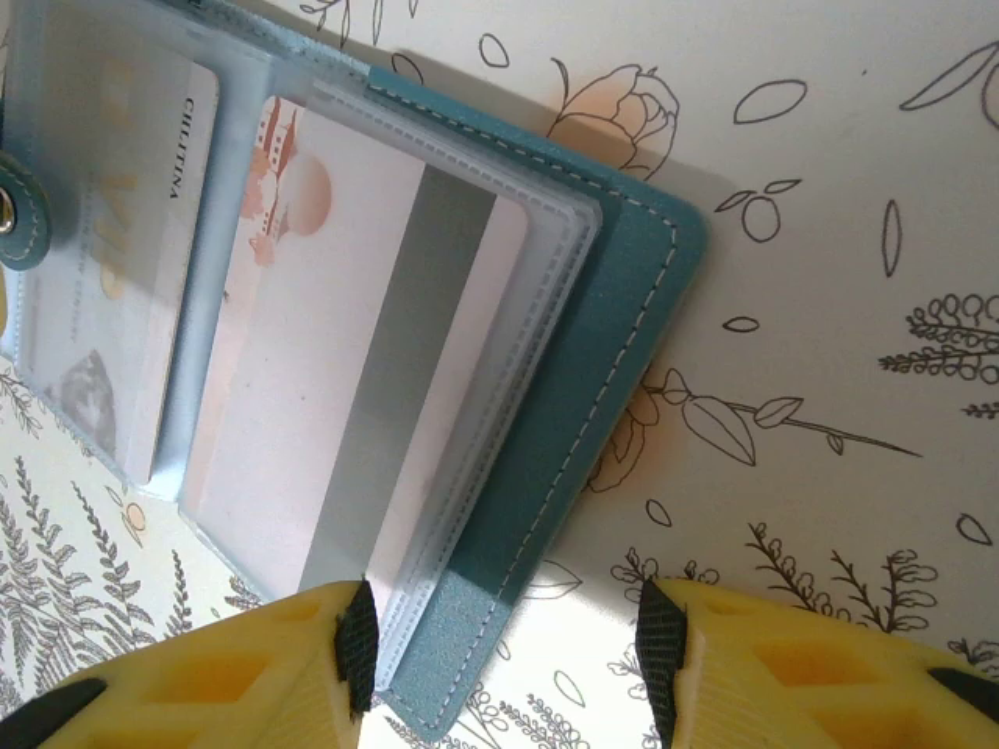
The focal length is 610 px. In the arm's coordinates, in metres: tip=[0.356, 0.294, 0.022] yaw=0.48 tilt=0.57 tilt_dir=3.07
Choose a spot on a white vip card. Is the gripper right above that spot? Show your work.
White vip card: at (127, 108)
Where the gripper would land: (528, 589)
Error right in the picture ≈ -0.076 m
Error up in the picture ≈ 0.082 m
Picture right, in the arm's axes = (cos(yaw), sin(yaw)) = (cos(0.48), sin(0.48)) = (0.887, 0.462)
Picture up, in the arm's axes = (-sin(yaw), cos(yaw)) = (-0.462, 0.887)
Move = error right × picture right + error up × picture up = -0.076 × (0.887, 0.462) + 0.082 × (-0.462, 0.887) = (-0.105, 0.038) m
Goal = tip + move = (0.356, 0.294) + (-0.105, 0.038) = (0.251, 0.332) m
Length of the move = √((-0.105)² + 0.038²) = 0.112 m
Lined up (within 0.02 m)? 0.112 ≥ 0.02, so no
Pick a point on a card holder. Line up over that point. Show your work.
Card holder: at (394, 412)
Where the gripper would land: (528, 589)
Error right in the picture ≈ -0.019 m
Error up in the picture ≈ 0.029 m
Picture right, in the arm's axes = (cos(yaw), sin(yaw)) = (cos(0.48), sin(0.48)) = (0.887, 0.462)
Picture up, in the arm's axes = (-sin(yaw), cos(yaw)) = (-0.462, 0.887)
Move = error right × picture right + error up × picture up = -0.019 × (0.887, 0.462) + 0.029 × (-0.462, 0.887) = (-0.030, 0.017) m
Goal = tip + move = (0.356, 0.294) + (-0.030, 0.017) = (0.326, 0.311) m
Length of the move = √((-0.030)² + 0.017²) = 0.034 m
Lined up before the move (within 0.02 m)? 0.034 ≥ 0.02, so no
